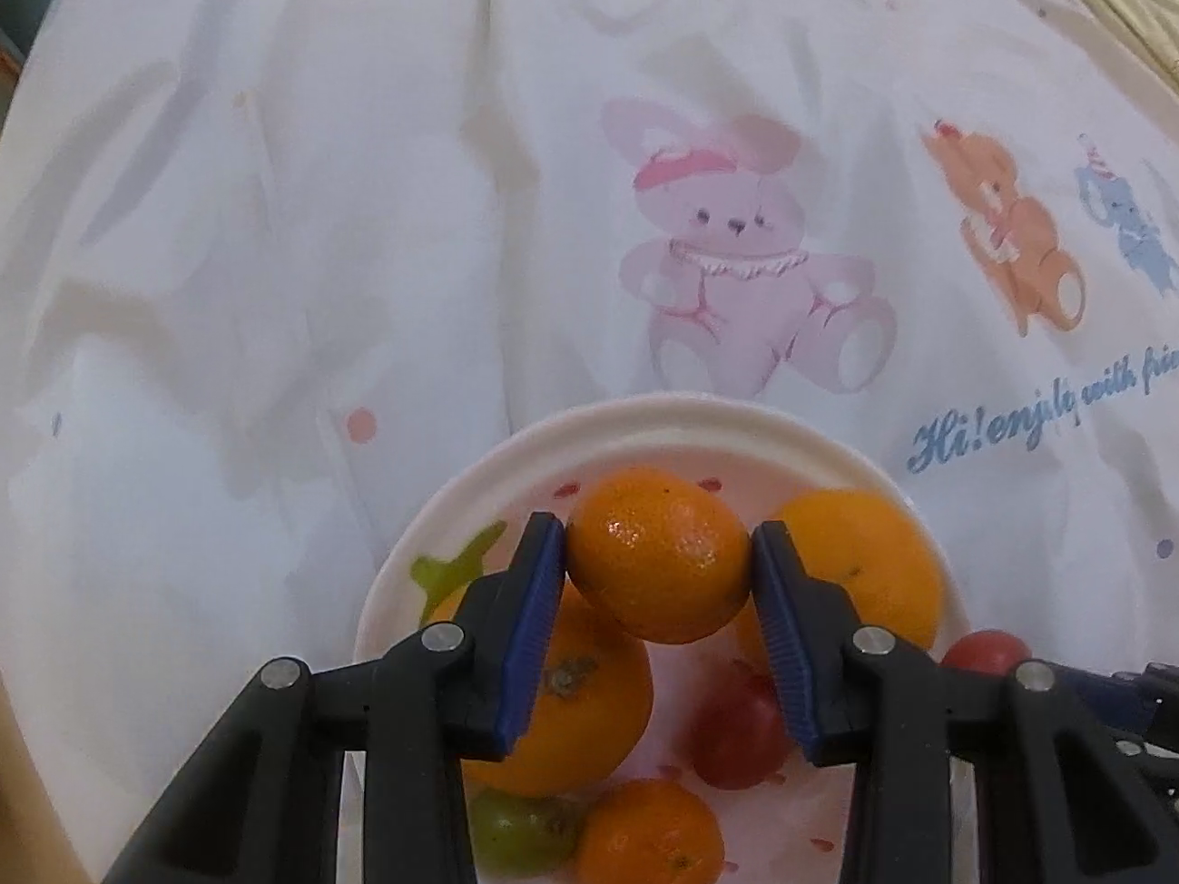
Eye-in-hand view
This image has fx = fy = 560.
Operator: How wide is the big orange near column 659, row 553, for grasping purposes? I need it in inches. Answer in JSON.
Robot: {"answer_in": 1.6}
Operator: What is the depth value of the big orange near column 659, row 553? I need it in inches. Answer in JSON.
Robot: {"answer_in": 4.1}
